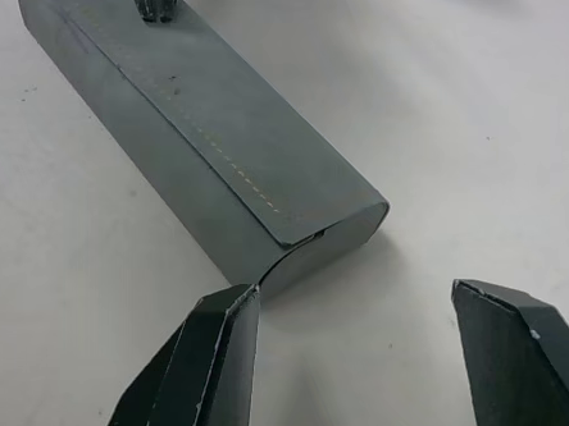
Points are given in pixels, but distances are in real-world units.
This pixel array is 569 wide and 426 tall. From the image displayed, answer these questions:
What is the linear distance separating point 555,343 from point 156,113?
0.311 feet

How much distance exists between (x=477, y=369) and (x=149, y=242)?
0.259ft

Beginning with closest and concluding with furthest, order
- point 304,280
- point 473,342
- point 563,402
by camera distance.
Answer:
1. point 563,402
2. point 473,342
3. point 304,280

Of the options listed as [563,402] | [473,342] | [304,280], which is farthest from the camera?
[304,280]

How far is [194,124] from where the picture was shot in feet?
0.390

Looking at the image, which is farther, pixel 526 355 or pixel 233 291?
pixel 233 291

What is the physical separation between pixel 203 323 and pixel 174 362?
0.42 inches

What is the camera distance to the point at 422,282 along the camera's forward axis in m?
0.134

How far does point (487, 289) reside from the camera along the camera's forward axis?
88 mm

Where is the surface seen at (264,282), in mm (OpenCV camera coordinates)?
(-4, 14, 101)

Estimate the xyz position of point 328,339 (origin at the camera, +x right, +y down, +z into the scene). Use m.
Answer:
(0.010, 0.029, 0.113)

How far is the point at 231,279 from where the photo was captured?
0.360 feet

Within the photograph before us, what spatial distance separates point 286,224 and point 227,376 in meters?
0.037

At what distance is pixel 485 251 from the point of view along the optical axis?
0.497ft

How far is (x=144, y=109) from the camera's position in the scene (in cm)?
12.3

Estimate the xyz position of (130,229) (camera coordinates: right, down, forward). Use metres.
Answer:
(-0.038, 0.004, 0.125)

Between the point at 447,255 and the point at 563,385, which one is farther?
the point at 447,255

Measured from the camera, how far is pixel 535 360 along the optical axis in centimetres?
6.5

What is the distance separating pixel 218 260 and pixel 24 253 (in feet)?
0.140

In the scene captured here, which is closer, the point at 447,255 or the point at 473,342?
the point at 473,342

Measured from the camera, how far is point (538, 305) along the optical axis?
7.3cm

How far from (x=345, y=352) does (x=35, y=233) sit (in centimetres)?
7.6

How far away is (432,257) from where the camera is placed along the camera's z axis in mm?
143
